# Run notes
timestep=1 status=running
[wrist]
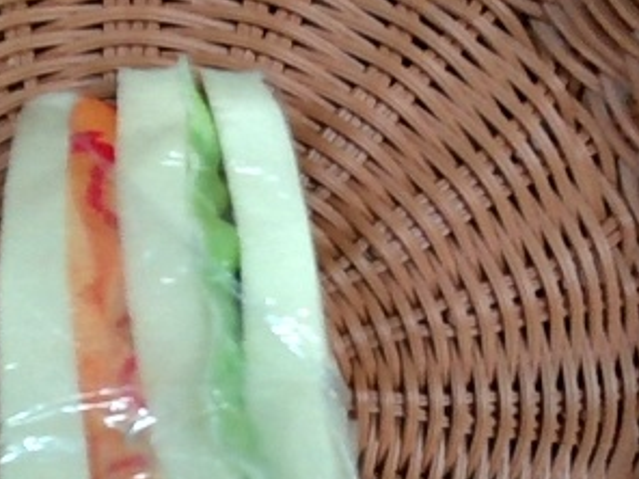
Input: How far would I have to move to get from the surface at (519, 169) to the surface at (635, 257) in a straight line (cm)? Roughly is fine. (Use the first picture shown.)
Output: 3cm
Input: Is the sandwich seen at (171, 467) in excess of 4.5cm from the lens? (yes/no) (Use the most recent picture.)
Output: yes
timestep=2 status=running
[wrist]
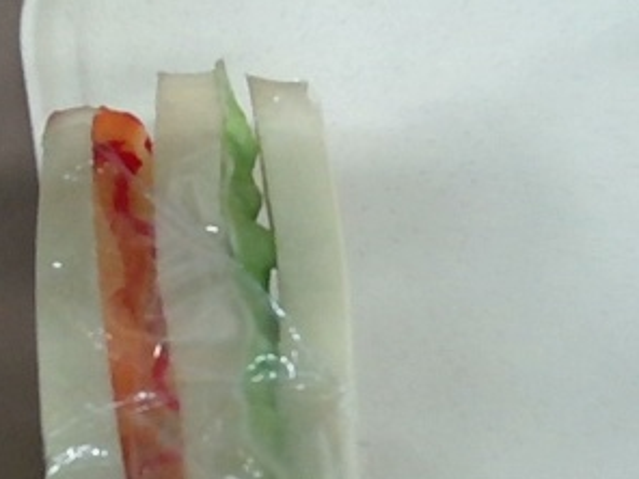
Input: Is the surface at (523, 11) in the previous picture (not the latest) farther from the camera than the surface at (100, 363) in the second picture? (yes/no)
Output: yes
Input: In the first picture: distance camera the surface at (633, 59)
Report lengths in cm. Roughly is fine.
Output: 16cm
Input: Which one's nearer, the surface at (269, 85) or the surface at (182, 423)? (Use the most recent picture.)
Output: the surface at (182, 423)
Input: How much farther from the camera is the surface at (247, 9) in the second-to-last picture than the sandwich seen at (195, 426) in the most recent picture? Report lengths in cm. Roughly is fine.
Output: 6cm
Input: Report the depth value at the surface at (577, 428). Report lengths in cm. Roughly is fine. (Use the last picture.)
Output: 24cm
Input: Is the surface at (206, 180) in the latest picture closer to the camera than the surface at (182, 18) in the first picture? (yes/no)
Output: yes
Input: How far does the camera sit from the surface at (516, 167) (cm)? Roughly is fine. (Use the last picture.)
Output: 22cm
